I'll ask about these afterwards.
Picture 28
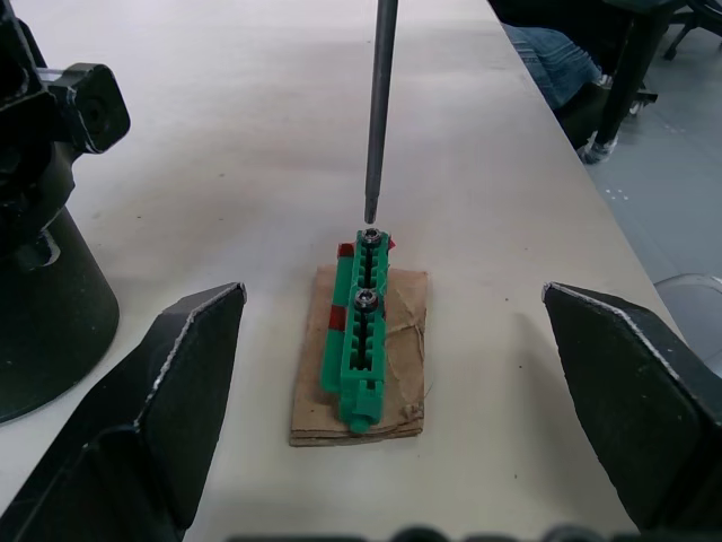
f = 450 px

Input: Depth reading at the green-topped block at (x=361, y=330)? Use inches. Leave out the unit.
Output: 3.9
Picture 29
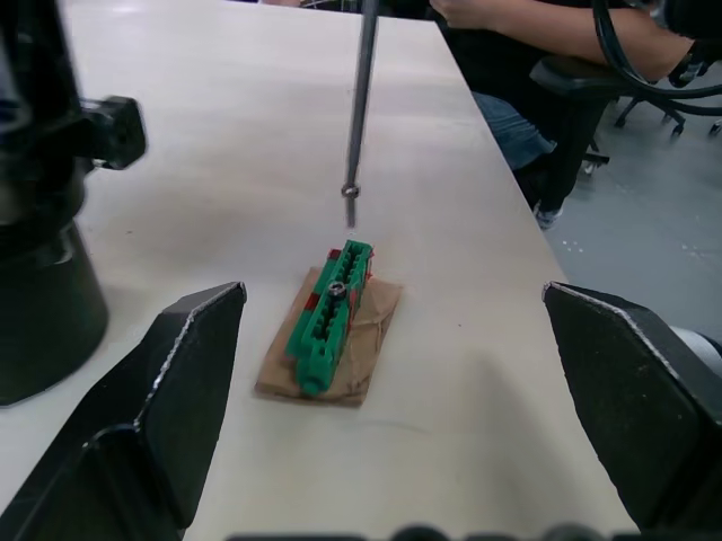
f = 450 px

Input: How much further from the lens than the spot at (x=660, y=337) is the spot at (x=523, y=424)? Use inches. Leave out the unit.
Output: 1.5
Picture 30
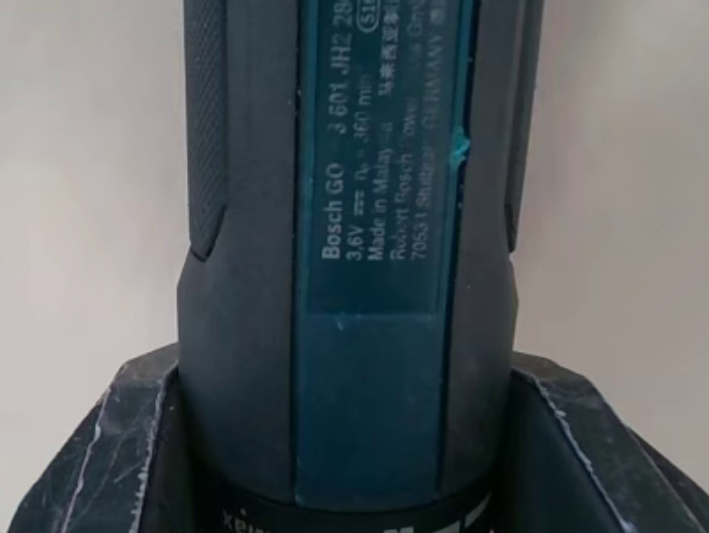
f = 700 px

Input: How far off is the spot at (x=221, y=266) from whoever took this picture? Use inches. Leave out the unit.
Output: 2.7
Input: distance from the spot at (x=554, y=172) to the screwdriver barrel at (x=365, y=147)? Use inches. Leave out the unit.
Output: 1.5
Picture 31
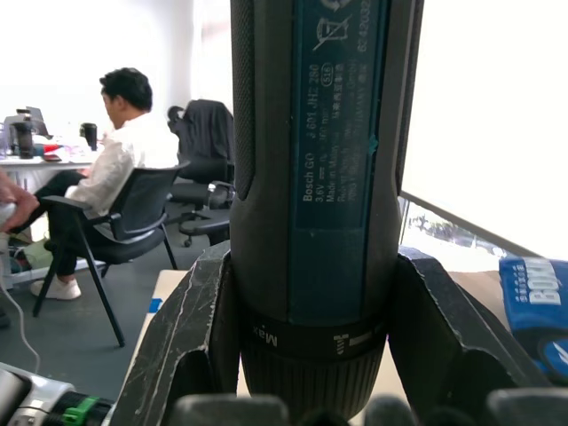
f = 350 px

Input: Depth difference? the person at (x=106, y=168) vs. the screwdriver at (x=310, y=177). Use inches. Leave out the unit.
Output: 52.5
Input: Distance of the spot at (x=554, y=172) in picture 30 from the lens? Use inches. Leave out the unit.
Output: 3.6
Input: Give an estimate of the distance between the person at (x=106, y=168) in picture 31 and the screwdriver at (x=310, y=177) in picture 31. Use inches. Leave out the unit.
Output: 60.3
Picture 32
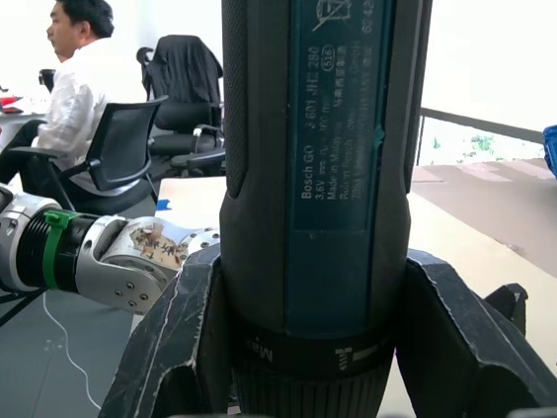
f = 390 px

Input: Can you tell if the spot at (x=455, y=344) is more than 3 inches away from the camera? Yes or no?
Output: No
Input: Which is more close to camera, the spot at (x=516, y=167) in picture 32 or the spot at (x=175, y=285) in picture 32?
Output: spot at (x=175, y=285) in picture 32
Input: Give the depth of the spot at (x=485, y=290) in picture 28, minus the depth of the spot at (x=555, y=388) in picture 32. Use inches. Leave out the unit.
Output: 2.5
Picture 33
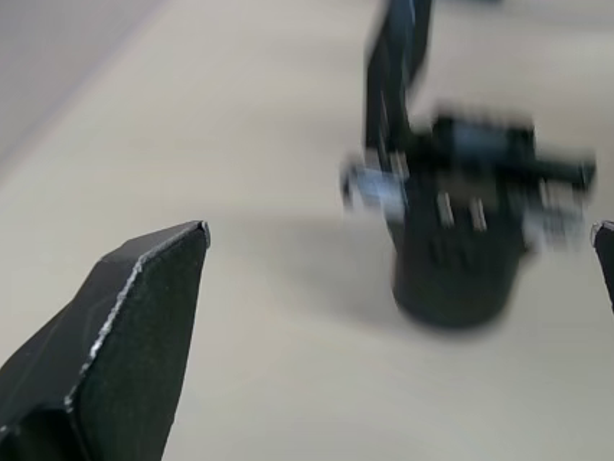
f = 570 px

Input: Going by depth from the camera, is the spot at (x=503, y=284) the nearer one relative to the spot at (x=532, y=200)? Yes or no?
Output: No
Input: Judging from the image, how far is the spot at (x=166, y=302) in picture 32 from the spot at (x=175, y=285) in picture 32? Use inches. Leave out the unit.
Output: 0.2
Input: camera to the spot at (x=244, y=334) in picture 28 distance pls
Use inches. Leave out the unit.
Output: 4.3
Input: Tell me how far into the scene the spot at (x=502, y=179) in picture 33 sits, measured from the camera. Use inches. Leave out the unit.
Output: 6.3
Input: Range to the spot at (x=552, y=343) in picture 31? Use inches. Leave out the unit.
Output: 19.5
